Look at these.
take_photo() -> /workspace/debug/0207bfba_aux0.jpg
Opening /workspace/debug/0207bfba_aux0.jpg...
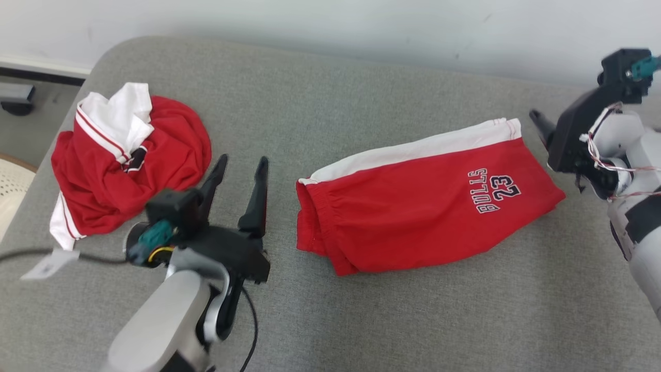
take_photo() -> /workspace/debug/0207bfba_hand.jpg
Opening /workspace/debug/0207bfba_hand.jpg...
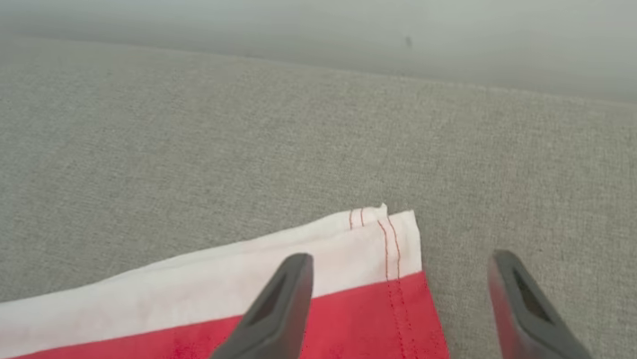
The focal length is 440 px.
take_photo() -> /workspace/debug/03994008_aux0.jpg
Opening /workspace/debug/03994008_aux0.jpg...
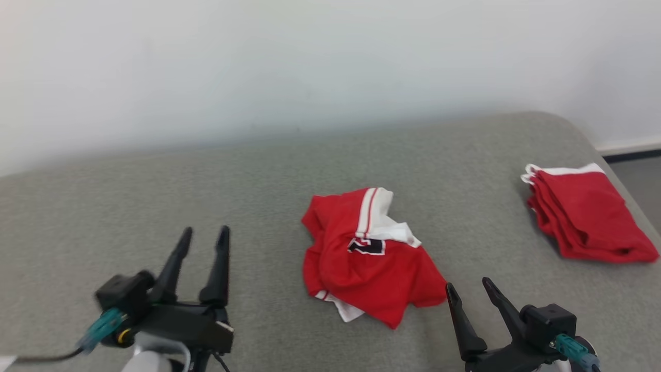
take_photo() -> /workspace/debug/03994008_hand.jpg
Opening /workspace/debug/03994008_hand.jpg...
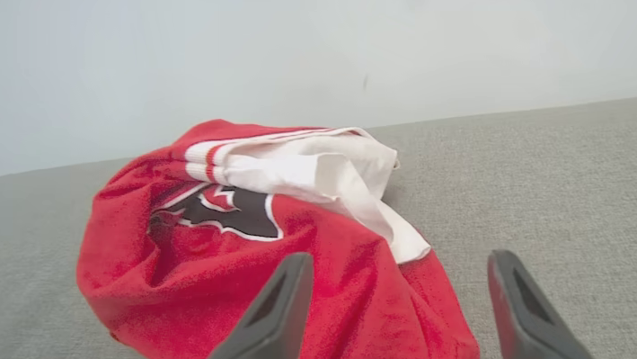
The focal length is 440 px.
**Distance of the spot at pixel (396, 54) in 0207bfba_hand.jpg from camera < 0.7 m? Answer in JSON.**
{"value": true}

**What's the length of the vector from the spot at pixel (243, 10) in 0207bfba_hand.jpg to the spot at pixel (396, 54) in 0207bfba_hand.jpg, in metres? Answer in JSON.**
{"value_m": 0.143}

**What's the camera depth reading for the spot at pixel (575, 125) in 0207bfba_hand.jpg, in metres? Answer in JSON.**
{"value_m": 0.212}

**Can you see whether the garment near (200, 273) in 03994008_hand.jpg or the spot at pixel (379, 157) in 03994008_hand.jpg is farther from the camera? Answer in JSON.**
{"value": "spot at pixel (379, 157) in 03994008_hand.jpg"}

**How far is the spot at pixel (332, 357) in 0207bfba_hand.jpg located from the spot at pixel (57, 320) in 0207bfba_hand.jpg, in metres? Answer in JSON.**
{"value_m": 0.130}

